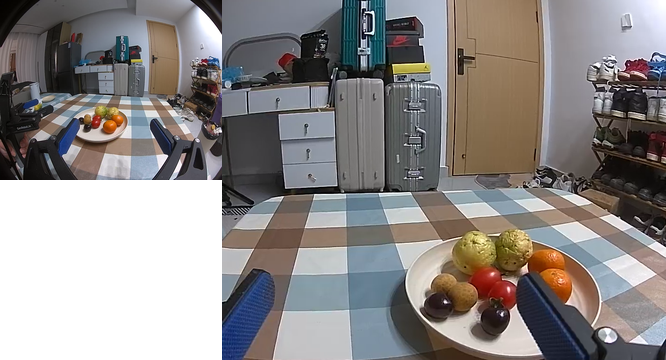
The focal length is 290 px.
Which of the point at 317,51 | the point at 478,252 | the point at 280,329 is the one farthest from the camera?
the point at 317,51

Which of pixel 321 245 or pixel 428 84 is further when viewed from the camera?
pixel 428 84

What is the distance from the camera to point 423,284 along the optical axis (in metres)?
0.33

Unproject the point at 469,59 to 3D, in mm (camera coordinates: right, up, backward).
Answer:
(279, 1183, -2695)

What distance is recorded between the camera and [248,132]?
83.64 inches

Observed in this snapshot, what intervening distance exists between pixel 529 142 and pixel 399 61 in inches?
71.65

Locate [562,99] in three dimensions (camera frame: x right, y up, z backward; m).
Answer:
(1.302, 0.858, -2.875)

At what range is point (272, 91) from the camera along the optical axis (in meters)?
1.61

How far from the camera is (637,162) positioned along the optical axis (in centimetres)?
160.1

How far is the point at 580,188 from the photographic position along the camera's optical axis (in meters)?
2.23

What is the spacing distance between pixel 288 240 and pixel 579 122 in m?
2.85

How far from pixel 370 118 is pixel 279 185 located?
111.6cm

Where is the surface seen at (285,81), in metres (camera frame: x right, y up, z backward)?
(-1.117, 0.730, -1.795)

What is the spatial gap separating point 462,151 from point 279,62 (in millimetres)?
1908

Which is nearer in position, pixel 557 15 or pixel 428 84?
pixel 428 84

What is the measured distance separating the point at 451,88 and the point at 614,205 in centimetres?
180.7

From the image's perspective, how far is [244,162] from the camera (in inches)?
86.15

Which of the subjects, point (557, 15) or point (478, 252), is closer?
point (478, 252)

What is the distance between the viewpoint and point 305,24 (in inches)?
82.63

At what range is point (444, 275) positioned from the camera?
31.5 cm

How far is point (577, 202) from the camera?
67.3 cm

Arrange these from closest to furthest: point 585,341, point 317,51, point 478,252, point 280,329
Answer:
point 585,341 < point 280,329 < point 478,252 < point 317,51

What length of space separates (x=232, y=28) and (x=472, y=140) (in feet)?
8.61
